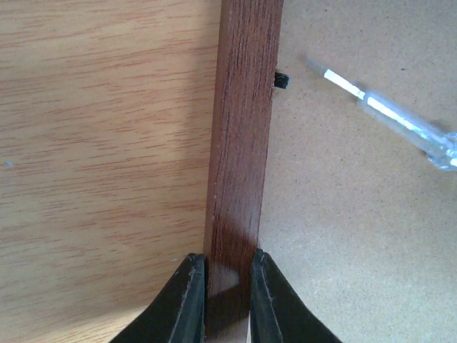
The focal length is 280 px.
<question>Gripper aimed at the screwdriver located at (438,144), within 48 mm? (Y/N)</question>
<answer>N.</answer>
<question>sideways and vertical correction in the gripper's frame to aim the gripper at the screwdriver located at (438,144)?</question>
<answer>78 mm right and 35 mm up.</answer>
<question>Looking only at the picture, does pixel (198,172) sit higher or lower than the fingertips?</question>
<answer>Higher.</answer>
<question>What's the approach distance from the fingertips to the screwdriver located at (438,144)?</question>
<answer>Approx. 27 mm.</answer>
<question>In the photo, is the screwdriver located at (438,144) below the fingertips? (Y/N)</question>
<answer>N.</answer>
